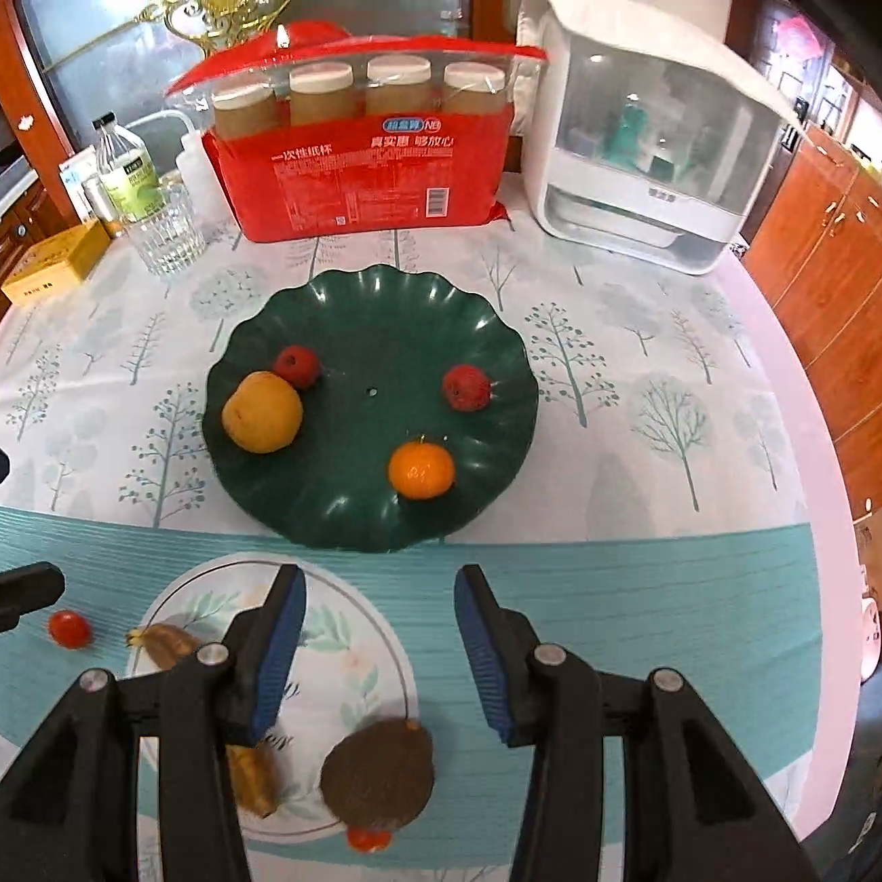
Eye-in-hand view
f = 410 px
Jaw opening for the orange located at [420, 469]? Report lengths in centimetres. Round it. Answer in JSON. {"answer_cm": 4}
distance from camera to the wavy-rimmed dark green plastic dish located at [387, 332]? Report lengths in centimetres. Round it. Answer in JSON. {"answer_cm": 32}
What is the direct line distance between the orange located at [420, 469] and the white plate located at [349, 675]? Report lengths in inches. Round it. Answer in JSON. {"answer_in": 5}
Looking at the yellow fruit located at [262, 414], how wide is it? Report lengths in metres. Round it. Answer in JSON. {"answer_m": 0.05}
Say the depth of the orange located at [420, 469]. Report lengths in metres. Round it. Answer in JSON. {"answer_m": 0.24}
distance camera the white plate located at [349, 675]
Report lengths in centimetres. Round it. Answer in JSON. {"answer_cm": 23}
